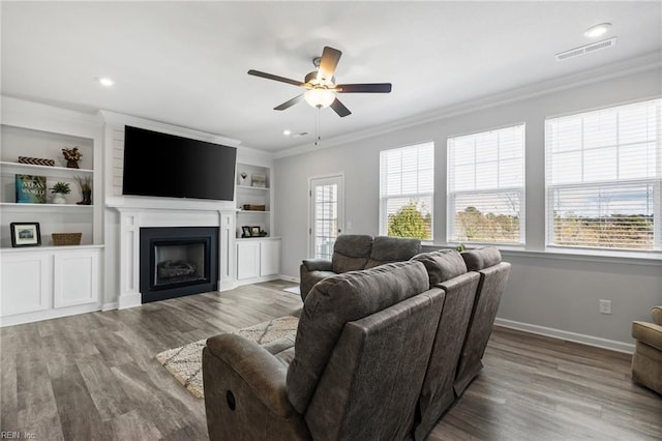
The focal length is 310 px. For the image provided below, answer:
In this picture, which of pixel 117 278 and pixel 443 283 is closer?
pixel 443 283

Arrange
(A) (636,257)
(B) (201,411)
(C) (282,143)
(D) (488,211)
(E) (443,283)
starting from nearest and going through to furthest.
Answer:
(E) (443,283) → (B) (201,411) → (A) (636,257) → (D) (488,211) → (C) (282,143)

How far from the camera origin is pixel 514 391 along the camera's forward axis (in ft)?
7.41

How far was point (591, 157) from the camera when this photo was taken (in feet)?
10.5

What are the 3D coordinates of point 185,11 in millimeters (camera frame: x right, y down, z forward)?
(-1049, -1504, 2221)

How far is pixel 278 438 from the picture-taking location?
3.79ft

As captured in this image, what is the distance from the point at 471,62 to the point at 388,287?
2.67 m

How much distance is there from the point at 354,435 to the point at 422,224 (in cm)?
365

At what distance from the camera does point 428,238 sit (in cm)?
441

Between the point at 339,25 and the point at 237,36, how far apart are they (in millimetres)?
848

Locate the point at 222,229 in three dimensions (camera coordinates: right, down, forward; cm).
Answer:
(-195, 16, 555)

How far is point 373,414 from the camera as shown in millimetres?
1213

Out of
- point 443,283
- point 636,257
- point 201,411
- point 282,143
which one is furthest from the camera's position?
point 282,143

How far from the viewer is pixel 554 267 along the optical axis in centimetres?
333

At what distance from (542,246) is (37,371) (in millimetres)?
4931

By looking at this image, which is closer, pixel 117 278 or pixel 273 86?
pixel 273 86

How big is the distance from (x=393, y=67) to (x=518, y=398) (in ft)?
9.69

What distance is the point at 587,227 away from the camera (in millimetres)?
3230

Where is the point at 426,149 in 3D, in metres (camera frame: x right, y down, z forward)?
(1.39, -1.03, 4.46)

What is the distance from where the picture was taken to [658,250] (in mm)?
2850

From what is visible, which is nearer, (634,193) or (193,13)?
(193,13)

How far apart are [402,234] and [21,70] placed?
4.80 metres

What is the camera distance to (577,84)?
126 inches
